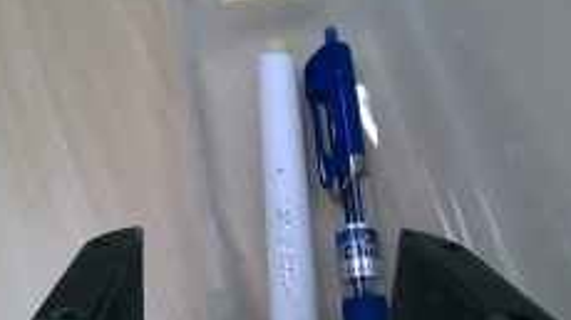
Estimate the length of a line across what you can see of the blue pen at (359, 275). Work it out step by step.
Real span: about 1.0 cm
Endpoints: (342, 278), (381, 272)
Span in the image = sqrt((381 - 342)^2 + (278 - 272)^2) = 39 px
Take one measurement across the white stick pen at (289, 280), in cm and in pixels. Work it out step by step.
Real span: about 1.2 cm
Endpoints: (270, 282), (314, 279)
Span in the image = sqrt((314 - 270)^2 + (282 - 279)^2) = 44 px
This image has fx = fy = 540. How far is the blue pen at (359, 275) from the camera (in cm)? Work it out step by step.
Distance from the camera = focal length * real span / span in the image = 540 * 1.0 / 39 = 13.8 cm
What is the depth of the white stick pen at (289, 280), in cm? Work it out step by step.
Distance from the camera = focal length * real span / span in the image = 540 * 1.2 / 44 = 14.7 cm
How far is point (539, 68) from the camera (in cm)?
17.7
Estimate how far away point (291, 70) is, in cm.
17.3
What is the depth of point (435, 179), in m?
0.17
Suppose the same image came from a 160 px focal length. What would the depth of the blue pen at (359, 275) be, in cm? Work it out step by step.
Distance from the camera = focal length * real span / span in the image = 160 * 1.0 / 39 = 4.1 cm
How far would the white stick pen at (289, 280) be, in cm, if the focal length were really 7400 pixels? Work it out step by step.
Distance from the camera = focal length * real span / span in the image = 7400 * 1.2 / 44 = 201.8 cm
